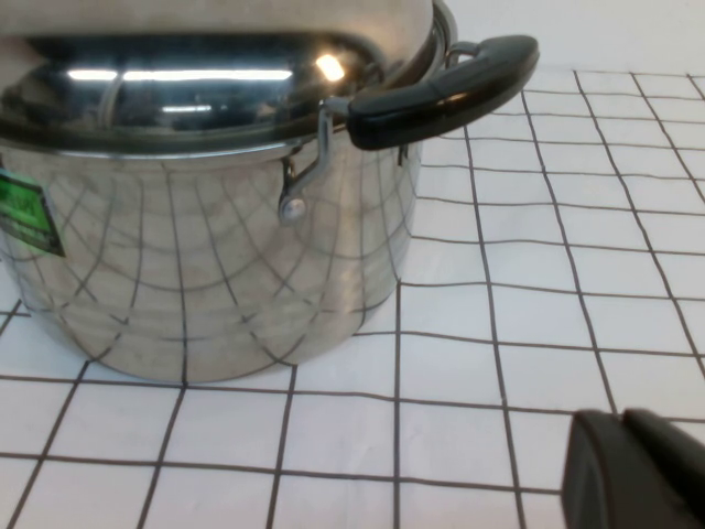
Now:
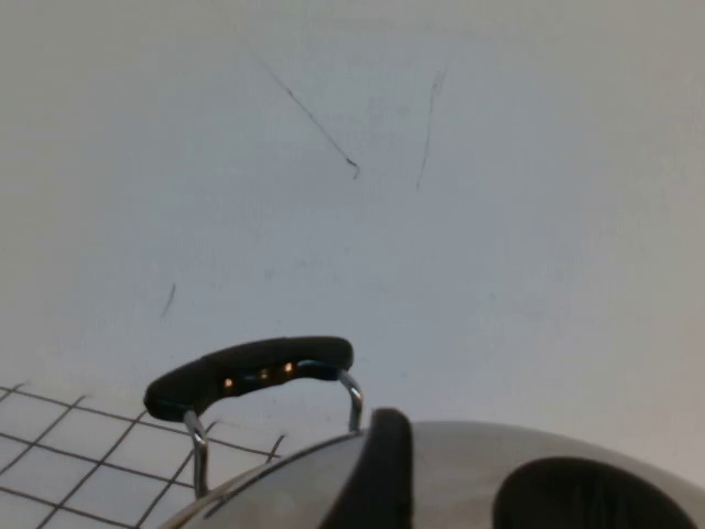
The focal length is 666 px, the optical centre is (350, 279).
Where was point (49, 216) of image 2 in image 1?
out of view
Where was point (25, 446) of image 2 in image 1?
out of view
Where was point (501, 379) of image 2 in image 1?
out of view
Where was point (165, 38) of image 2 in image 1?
out of view
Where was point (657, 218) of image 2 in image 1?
out of view
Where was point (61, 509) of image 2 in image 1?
out of view
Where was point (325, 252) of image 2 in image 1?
out of view
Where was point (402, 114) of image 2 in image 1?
out of view
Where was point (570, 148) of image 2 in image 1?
out of view
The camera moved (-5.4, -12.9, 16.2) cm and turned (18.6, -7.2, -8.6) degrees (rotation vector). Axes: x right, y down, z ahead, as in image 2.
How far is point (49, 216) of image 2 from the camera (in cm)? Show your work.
Match in image 1: out of view, so can't triangulate
Estimated depth ≈ 44.9 cm
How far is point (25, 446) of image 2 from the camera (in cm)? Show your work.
Match in image 1: out of view, so can't triangulate
Estimated depth ≈ 43.1 cm
